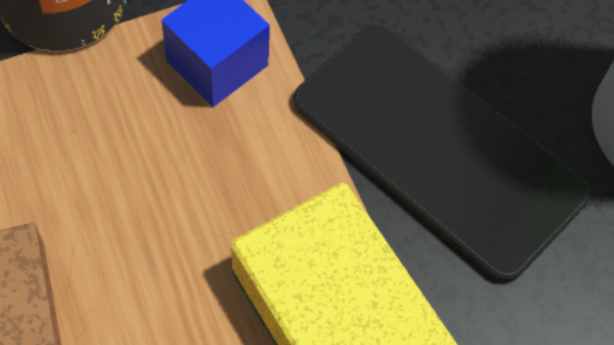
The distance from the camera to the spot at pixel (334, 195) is 509 mm.
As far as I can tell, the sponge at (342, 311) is 484 mm from the camera.
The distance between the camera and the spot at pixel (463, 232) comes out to 538 mm.
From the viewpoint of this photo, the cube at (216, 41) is 542 mm away.
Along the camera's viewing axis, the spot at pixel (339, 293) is 488 mm out.
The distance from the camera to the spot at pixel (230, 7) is 552 mm.
